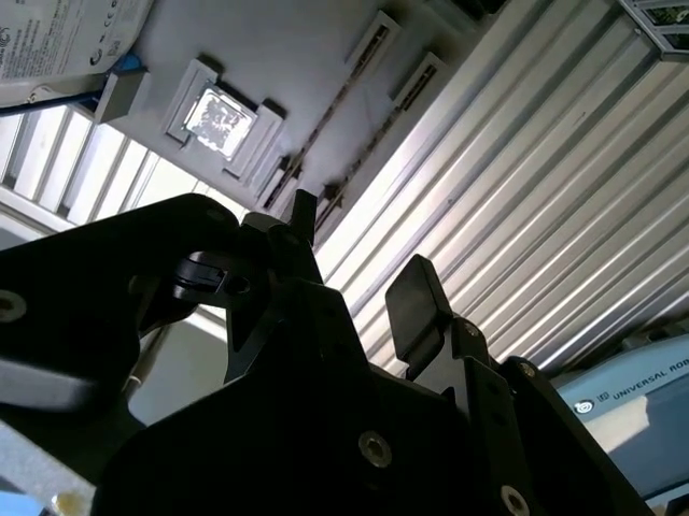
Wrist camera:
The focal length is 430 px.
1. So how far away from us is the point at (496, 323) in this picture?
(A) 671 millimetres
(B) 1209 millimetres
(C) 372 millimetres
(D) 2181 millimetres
C
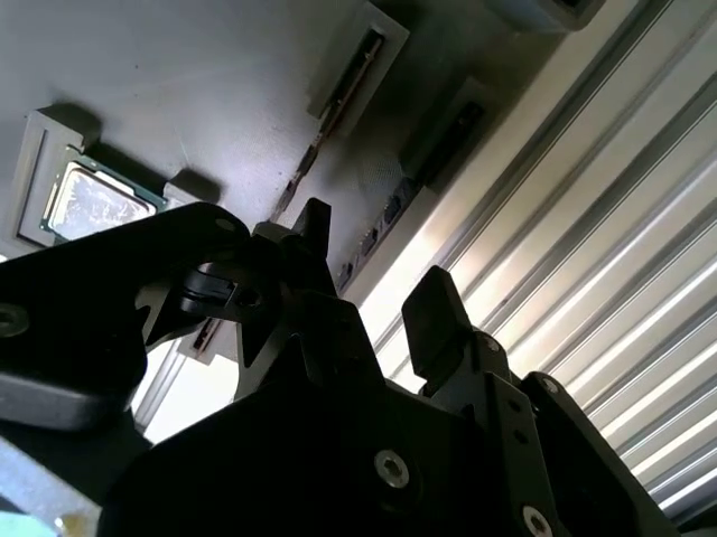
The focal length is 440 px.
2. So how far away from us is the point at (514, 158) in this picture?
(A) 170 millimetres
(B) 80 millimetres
A
